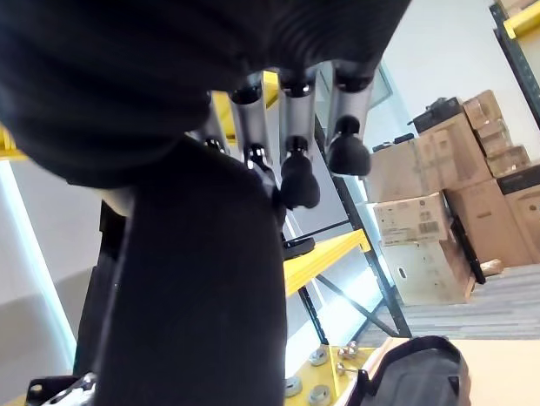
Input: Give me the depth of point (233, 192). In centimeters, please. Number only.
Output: 7.7
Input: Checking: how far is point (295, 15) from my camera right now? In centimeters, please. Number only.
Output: 6.5
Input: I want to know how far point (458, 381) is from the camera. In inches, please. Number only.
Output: 15.8
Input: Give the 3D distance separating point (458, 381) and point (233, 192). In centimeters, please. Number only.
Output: 50.3
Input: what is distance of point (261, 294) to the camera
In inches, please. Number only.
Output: 2.8
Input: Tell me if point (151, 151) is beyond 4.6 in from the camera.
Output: no
